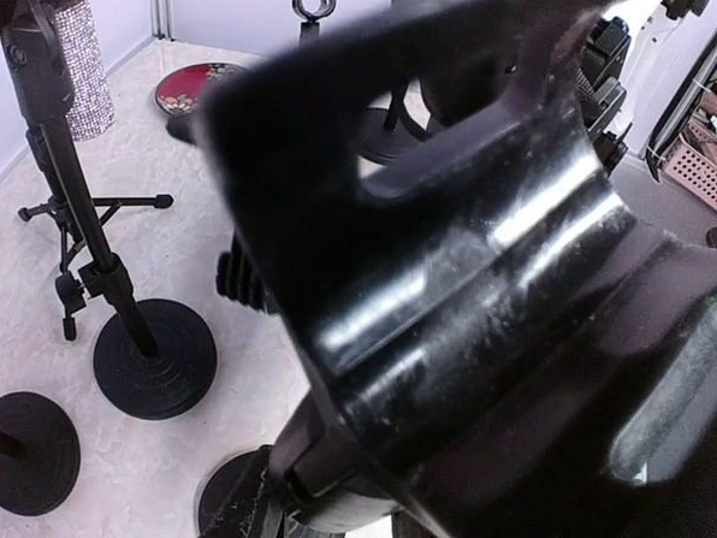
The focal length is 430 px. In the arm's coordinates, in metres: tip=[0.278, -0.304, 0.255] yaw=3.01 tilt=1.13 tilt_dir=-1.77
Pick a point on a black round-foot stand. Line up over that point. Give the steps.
Black round-foot stand: pixel (159, 386)
Going straight down, the gripper lands at: (338, 460)
Offset right in the picture ~ -0.116 m
Offset up in the picture ~ 0.094 m
Picture right, in the arm's axes = (cos(yaw), sin(yaw)) = (cos(3.01), sin(3.01)) = (-0.991, 0.131)
Picture up, in the arm's axes = (-sin(yaw), cos(yaw)) = (-0.131, -0.991)
Move = offset right * picture right + offset up * picture up = -0.116 * (-0.991, 0.131) + 0.094 * (-0.131, -0.991) = (0.103, -0.108) m
Target = tip + move = (0.278, -0.304) + (0.103, -0.108) = (0.381, -0.412) m
Length of the move = sqrt(0.103**2 + (-0.108)**2) = 0.149 m
Lined up to begin with (within 0.02 m)? 0.149 >= 0.02, so no
